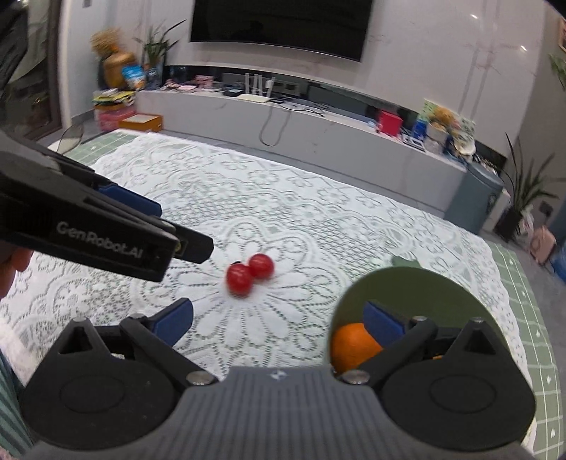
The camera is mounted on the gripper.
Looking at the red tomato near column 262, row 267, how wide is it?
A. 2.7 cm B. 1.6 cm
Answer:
A
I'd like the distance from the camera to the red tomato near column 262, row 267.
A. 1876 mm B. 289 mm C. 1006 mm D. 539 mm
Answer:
B
